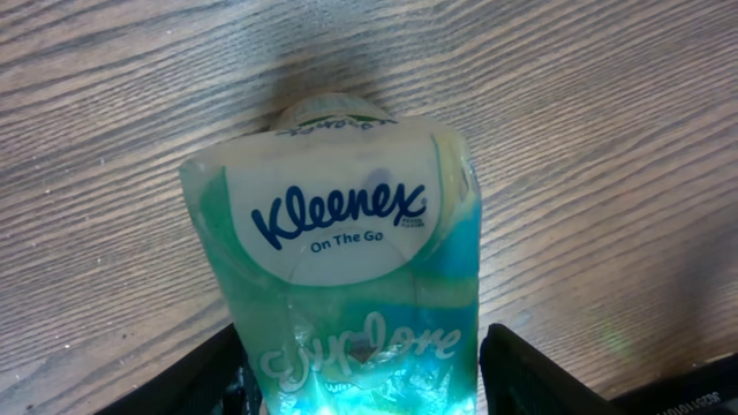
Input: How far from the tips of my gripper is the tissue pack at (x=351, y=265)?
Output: Roughly 3.6 centimetres.
